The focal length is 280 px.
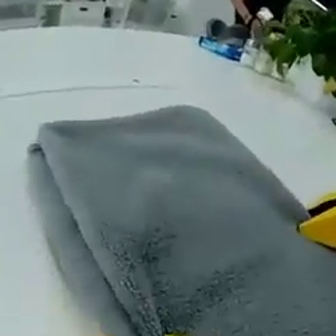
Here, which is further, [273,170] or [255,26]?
[255,26]

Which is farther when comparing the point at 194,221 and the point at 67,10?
the point at 67,10

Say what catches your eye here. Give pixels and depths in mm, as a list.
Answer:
- towel (201, 246): 152 mm

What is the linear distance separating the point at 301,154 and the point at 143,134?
0.762ft

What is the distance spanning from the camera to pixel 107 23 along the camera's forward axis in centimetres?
244.0

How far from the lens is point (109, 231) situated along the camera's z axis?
14.4 centimetres

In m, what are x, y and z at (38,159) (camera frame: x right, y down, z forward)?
(-0.103, -0.009, 0.211)

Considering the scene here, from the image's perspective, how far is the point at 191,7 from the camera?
266.5 cm

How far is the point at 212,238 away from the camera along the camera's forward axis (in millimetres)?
158

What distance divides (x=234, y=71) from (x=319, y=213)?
1.814ft

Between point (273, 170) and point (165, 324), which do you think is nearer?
point (165, 324)

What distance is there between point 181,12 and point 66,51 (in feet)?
8.805

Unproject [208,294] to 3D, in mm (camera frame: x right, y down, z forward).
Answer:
(20, 61, 129)

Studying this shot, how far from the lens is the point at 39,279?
130mm

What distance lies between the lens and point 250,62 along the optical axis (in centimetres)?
78.8

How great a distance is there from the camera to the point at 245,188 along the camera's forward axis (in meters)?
0.205

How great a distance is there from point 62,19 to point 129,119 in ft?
8.146

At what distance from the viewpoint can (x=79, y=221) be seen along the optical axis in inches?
5.85
